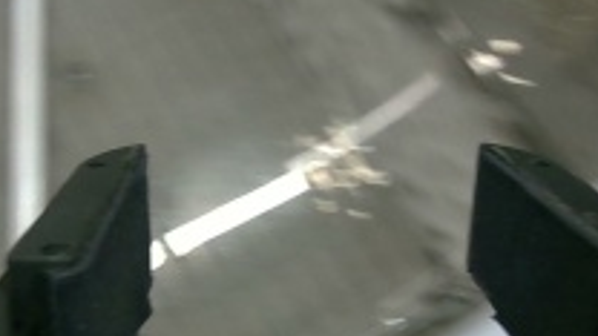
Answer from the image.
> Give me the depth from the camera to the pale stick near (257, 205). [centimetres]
Approximately 20.7 cm.
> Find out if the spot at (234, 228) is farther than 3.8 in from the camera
Yes
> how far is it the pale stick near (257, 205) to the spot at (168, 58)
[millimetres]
About 63 mm, straight-line.
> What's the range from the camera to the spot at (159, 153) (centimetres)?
Roughly 20.8 cm from the viewpoint.
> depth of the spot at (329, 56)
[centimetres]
Its depth is about 23.3 cm.
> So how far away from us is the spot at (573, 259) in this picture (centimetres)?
About 7.9 cm.
